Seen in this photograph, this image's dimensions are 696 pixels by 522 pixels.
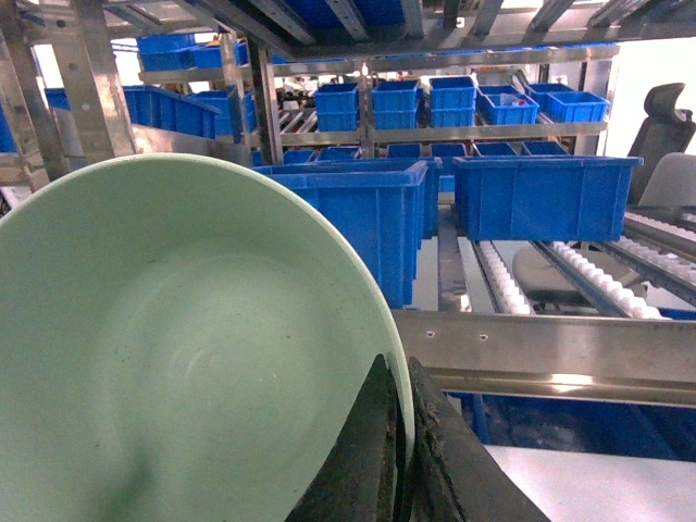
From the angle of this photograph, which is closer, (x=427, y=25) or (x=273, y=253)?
(x=273, y=253)

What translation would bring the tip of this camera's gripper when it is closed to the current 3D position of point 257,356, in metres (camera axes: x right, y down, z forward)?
(-0.039, 0.003, 0.030)

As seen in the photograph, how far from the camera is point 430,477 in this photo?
0.232 feet

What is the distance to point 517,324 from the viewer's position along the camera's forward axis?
48.9cm

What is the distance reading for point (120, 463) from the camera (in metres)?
0.13

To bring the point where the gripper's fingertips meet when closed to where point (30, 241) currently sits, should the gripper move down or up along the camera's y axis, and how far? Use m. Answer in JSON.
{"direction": "up", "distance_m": 0.029}

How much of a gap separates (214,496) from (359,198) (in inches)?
15.70

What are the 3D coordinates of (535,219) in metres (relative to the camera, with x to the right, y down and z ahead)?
(0.376, -0.108, 0.919)

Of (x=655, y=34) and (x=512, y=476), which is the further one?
(x=655, y=34)

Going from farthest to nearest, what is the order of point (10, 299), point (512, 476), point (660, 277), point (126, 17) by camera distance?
point (126, 17)
point (660, 277)
point (512, 476)
point (10, 299)

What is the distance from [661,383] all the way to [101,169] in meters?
0.58

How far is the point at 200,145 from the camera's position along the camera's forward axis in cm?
100.9

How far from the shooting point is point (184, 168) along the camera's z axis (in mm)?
90

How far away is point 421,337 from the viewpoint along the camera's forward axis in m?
0.51

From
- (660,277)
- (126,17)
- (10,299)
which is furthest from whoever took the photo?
(126,17)

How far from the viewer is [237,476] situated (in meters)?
0.13

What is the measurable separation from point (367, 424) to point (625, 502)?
0.55 meters

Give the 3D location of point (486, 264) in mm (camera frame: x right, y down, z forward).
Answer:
(237, -10, 800)

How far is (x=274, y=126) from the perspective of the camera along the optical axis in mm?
1187

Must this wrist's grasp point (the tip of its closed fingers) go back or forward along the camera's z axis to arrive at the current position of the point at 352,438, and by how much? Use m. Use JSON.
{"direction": "back", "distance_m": 0.029}

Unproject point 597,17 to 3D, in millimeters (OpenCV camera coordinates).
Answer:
(587, -618, 1061)

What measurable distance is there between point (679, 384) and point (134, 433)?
0.56 meters

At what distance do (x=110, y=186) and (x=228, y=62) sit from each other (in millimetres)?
1235

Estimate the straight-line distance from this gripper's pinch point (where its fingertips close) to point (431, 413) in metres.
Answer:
0.02

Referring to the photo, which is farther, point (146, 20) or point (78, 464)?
point (146, 20)

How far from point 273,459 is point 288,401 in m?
0.02

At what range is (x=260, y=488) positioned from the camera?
124mm
